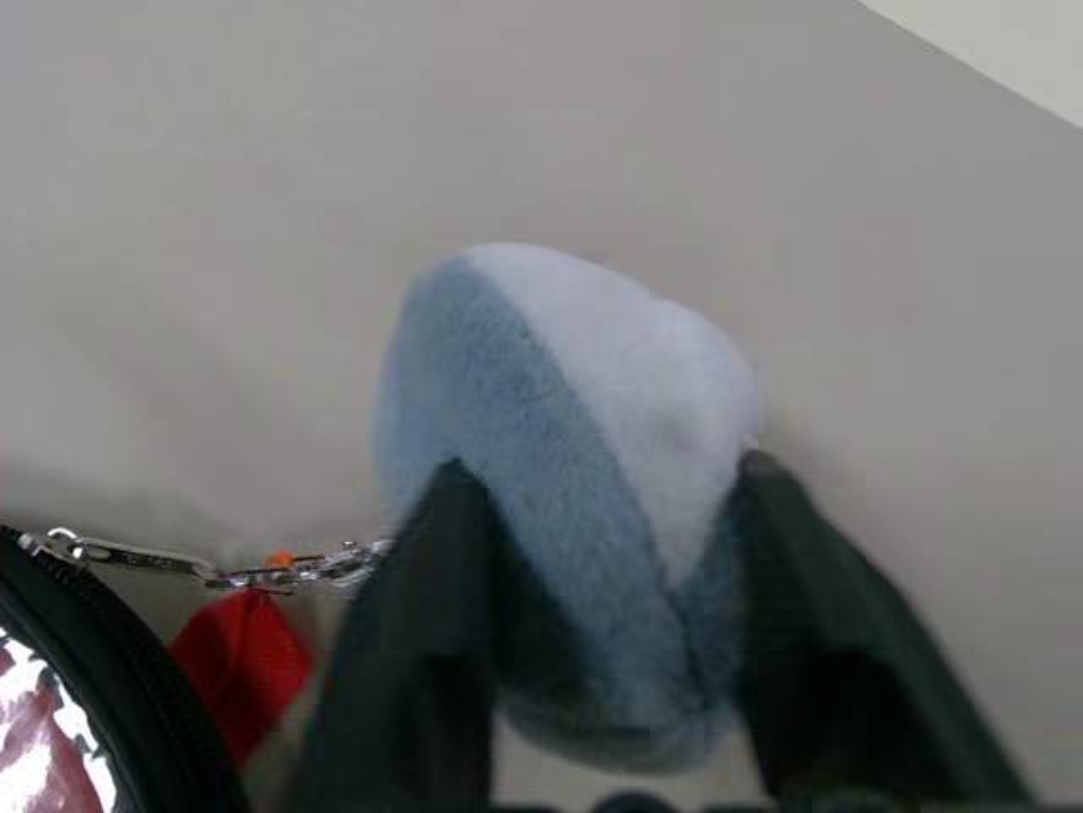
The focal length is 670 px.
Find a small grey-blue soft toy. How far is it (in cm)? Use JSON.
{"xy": [593, 398], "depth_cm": 7.4}
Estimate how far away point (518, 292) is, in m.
0.083
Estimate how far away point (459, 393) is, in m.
0.081
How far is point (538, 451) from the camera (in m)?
0.074
